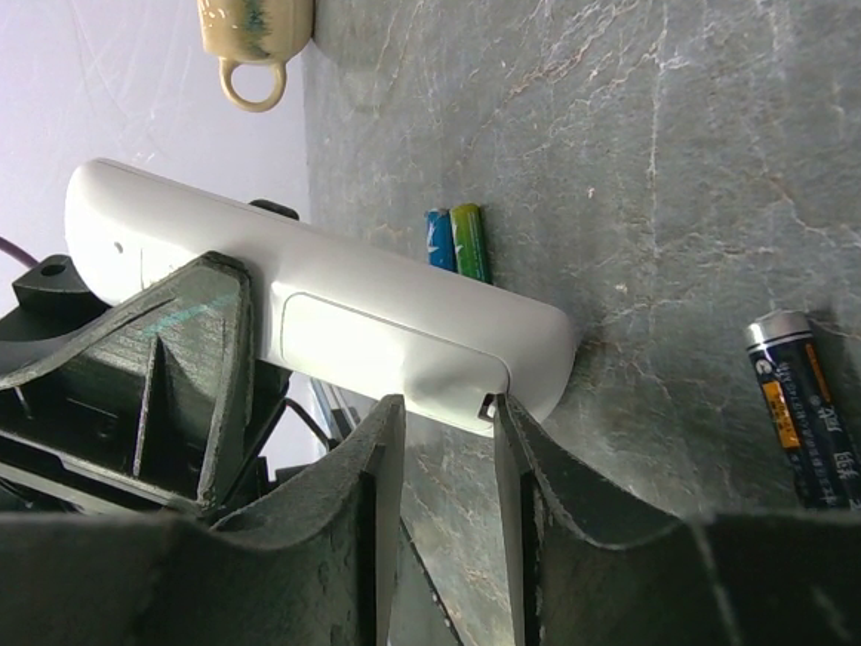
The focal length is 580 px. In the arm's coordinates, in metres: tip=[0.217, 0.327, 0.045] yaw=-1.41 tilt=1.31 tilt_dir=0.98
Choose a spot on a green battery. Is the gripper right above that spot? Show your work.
Green battery: pixel (466, 217)
Spot straight below the gripper: (452, 407)
Error right in the image ≈ -0.056 m, after correcting for the viewing angle (in raw pixels, the point is right of the landing spot)
Error up in the image ≈ 0.051 m
Image right, in the arm's axes = (cos(yaw), sin(yaw)) = (cos(-1.41), sin(-1.41)) = (0.160, -0.987)
Image up, in the arm's axes = (-sin(yaw), cos(yaw)) = (0.987, 0.160)
Move = error right × image right + error up × image up = -0.056 × (0.160, -0.987) + 0.051 × (0.987, 0.160) = (0.041, 0.063) m
Target = tip + move = (0.217, 0.327) + (0.041, 0.063) = (0.258, 0.390) m
Length of the move = √(0.041² + 0.063²) = 0.075 m
Lined up (within 0.02 m)? 0.075 ≥ 0.02, so no
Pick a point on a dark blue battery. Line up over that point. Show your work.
Dark blue battery: pixel (436, 218)
Spot straight below the gripper: (452, 407)
Error right in the image ≈ -0.083 m
Error up in the image ≈ 0.051 m
Image right, in the arm's axes = (cos(yaw), sin(yaw)) = (cos(-1.41), sin(-1.41)) = (0.160, -0.987)
Image up, in the arm's axes = (-sin(yaw), cos(yaw)) = (0.987, 0.160)
Move = error right × image right + error up × image up = -0.083 × (0.160, -0.987) + 0.051 × (0.987, 0.160) = (0.037, 0.090) m
Target = tip + move = (0.217, 0.327) + (0.037, 0.090) = (0.254, 0.417) m
Length of the move = √(0.037² + 0.090²) = 0.097 m
Already lined up (within 0.02 m)? 0.097 ≥ 0.02, so no
